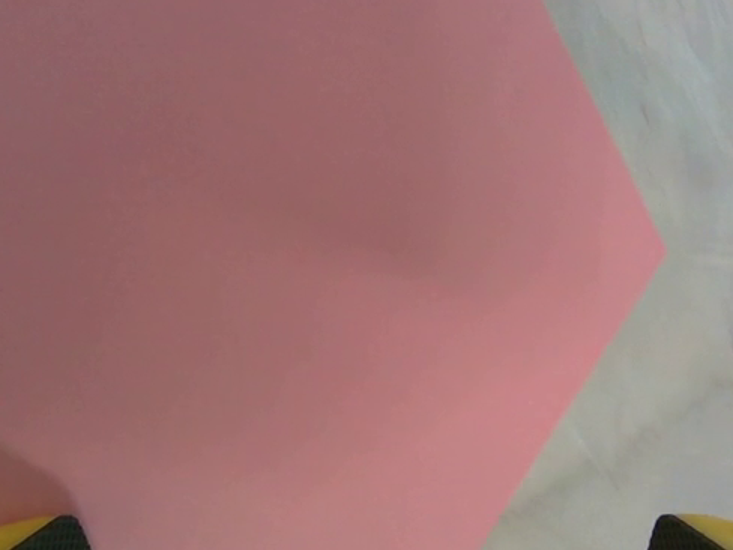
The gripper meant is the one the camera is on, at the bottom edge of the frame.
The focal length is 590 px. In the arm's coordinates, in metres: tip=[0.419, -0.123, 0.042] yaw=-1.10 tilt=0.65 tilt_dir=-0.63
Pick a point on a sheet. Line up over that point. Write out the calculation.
Sheet: pixel (262, 263)
Going straight down, the gripper lands at: (293, 491)
Gap right in the picture ~ -0.005 m
Gap up in the picture ~ 0.043 m
Picture right, in the arm's axes = (cos(yaw), sin(yaw)) = (cos(-1.10), sin(-1.10)) = (0.454, -0.891)
Picture up, in the arm's axes = (-sin(yaw), cos(yaw)) = (0.891, 0.454)
Move = gap right * picture right + gap up * picture up = -0.005 * (0.454, -0.891) + 0.043 * (0.891, 0.454) = (0.036, 0.024) m
Target = tip + move = (0.419, -0.123) + (0.036, 0.024) = (0.455, -0.099) m
Distance to move = sqrt(0.036**2 + 0.024**2) = 0.043 m
Lined up before moving (within 0.02 m)? 0.043 >= 0.02, so no
